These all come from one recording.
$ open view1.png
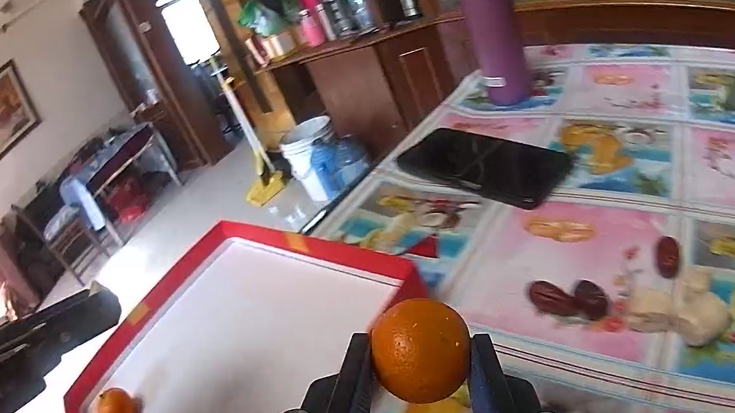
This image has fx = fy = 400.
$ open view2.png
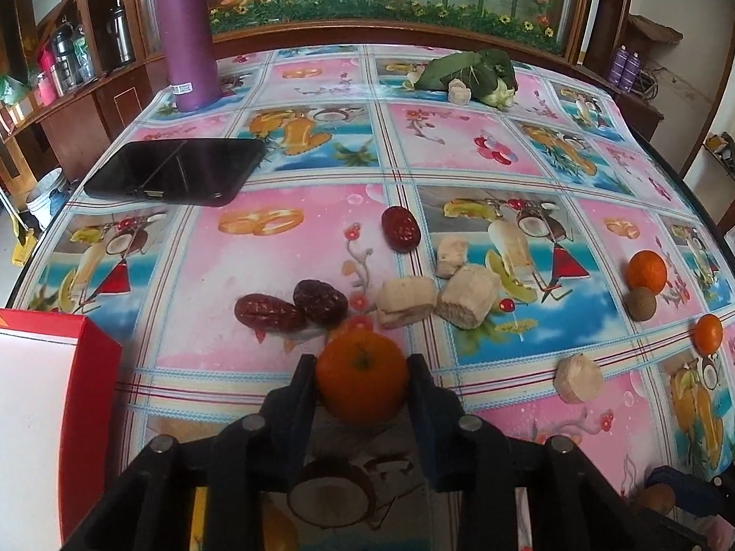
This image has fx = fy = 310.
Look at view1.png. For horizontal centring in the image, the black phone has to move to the left.
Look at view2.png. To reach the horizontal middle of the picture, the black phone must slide right.
